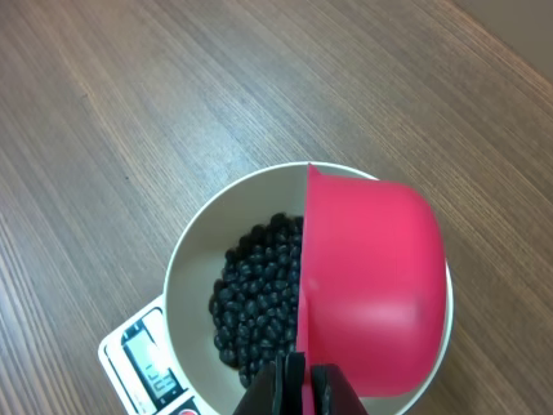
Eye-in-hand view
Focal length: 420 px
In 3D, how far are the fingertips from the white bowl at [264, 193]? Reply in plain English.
Measured at the fingertips, my distance to the white bowl is 0.203 m.

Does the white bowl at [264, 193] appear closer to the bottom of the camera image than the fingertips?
No.

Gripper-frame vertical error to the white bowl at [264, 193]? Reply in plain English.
The up/down offset of the white bowl at [264, 193] from the tool axis, in the gripper's own frame, is 0.025 m down.

